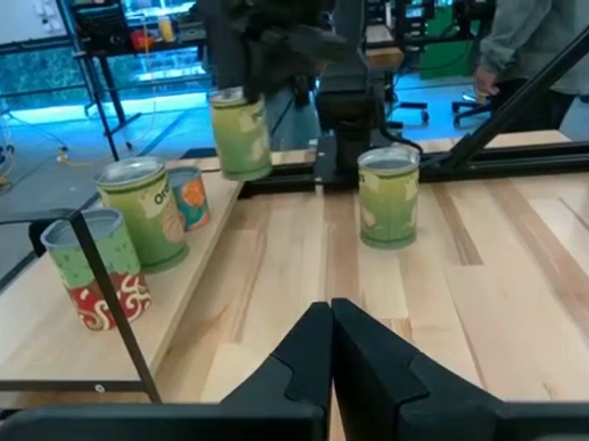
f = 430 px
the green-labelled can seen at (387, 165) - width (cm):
6.3
